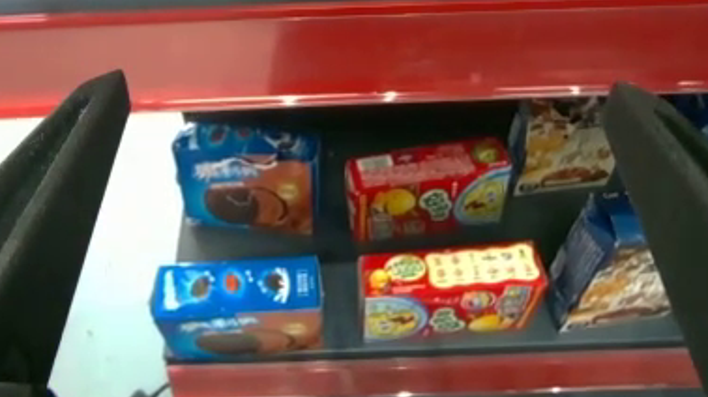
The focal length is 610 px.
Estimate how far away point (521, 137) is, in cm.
59.9
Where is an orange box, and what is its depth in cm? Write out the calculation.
Position in the image: (439, 293)
Edge pixels: (364, 299), (545, 283)
Size in pixels = √((545 - 364)² + (299 - 283)²) = 182 px
Actual size ≈ 15.3 cm
Distance from the camera = focal length · actual size / size in pixels = 610 · 15.3 / 182 = 51.3 cm
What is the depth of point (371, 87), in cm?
24.6
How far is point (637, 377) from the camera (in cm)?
56.6
